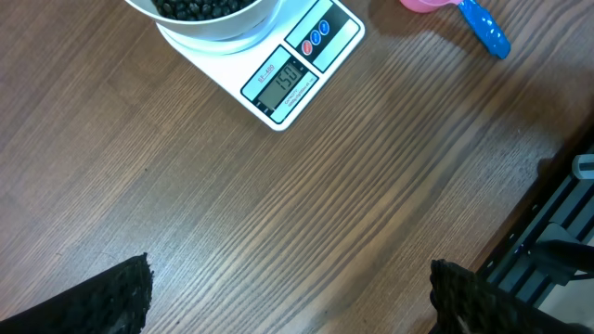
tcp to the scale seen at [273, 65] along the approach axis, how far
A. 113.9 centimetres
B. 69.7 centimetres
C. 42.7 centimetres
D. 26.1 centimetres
D. 26.1 centimetres
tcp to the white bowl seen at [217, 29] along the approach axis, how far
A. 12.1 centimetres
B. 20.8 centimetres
B. 20.8 centimetres
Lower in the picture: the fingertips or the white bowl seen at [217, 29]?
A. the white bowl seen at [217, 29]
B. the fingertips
B. the fingertips
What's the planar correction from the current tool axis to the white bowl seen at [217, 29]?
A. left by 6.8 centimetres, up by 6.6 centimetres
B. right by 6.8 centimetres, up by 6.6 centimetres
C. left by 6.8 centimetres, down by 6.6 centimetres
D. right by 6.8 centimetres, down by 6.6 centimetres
A. left by 6.8 centimetres, up by 6.6 centimetres
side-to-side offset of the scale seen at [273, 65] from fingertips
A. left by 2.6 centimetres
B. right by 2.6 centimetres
A. left by 2.6 centimetres
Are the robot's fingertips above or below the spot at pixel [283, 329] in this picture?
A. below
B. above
B. above
